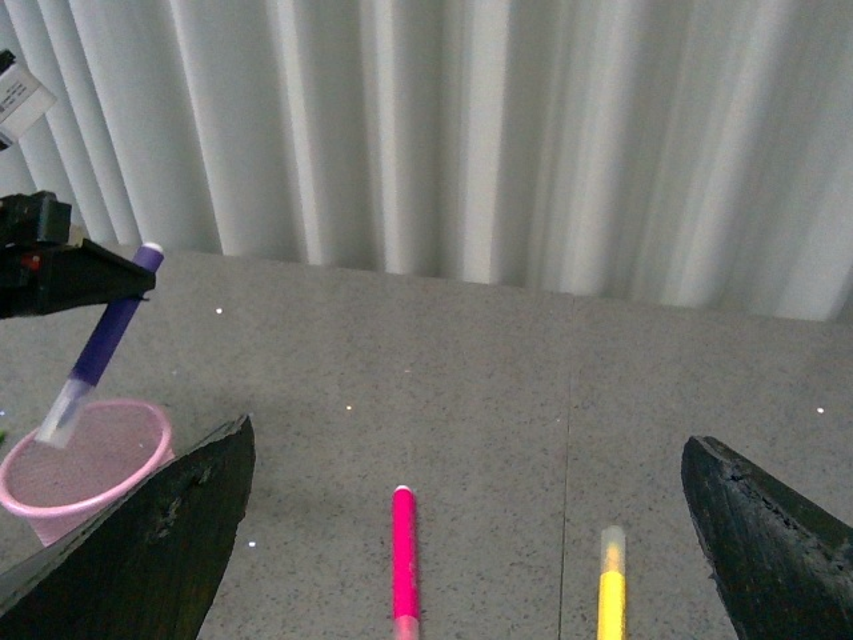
With respect to the fingers, the pink pen is located on the left.
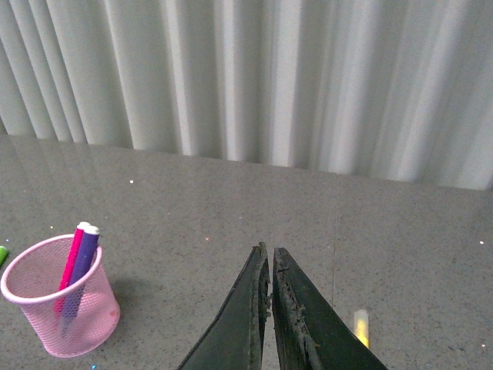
With respect to the fingers, the yellow marker near 362,331 is located on the right.
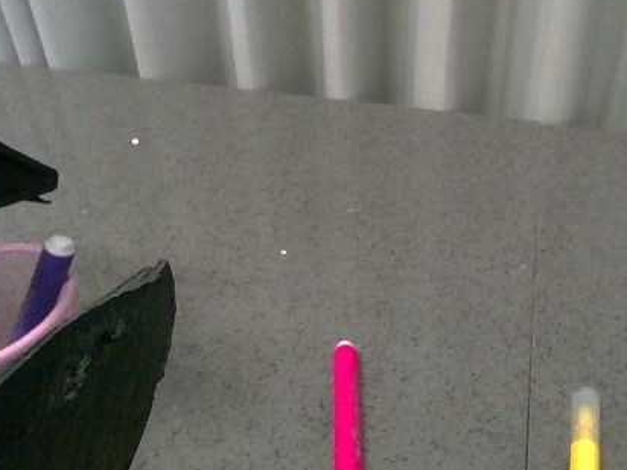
With respect to the fingers, the yellow marker is located on the right.
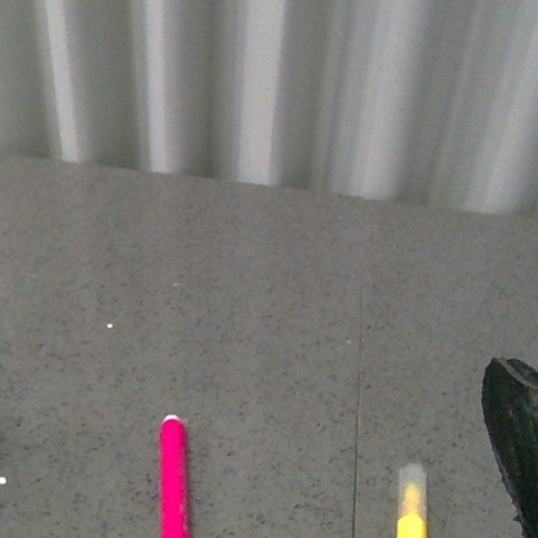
With respect to the fingers, the yellow marker near 412,511 is located on the right.
